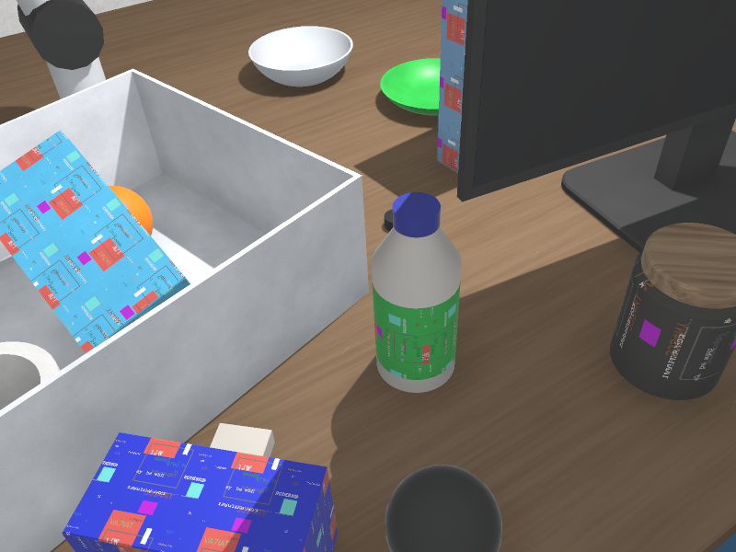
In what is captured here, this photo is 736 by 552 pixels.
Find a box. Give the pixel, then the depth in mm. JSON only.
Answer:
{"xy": [81, 243], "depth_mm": 516}

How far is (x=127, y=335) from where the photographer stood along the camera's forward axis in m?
0.386

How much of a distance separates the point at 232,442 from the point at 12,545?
13.8 cm

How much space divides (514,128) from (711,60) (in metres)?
0.189

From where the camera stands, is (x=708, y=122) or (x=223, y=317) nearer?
(x=223, y=317)

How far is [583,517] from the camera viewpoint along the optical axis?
41.5 cm

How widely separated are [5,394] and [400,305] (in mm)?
306

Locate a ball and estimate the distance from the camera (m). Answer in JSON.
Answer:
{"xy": [442, 512], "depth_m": 0.352}

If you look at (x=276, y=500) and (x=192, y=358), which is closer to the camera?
(x=276, y=500)

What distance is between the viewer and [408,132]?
76.8 centimetres

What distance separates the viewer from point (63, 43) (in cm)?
67.7

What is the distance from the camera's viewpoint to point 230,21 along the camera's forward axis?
1037 mm

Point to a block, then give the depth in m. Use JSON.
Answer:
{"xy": [244, 440], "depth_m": 0.450}

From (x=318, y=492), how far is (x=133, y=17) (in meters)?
0.959

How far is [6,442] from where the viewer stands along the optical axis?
354 mm

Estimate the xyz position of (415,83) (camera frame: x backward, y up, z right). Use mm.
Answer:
(-842, 244, 60)

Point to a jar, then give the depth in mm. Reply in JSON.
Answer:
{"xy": [679, 313], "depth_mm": 420}

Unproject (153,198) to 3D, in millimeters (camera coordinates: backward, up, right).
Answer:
(-687, 80, -222)

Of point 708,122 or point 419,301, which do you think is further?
point 708,122

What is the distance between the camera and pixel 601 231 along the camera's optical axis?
0.620 meters

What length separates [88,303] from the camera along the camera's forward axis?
19.67 inches
